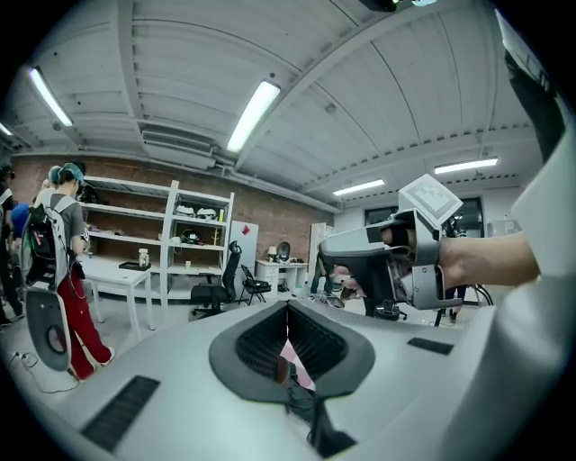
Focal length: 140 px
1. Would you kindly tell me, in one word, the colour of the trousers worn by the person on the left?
Red
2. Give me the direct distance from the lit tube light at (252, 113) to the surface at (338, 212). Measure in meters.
About 4.21 m
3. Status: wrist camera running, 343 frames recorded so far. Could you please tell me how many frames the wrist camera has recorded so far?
343 frames
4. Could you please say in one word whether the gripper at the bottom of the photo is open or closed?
Open
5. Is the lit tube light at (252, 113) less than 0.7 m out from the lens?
No
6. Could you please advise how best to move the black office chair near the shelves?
Roll it gently by its backrest.
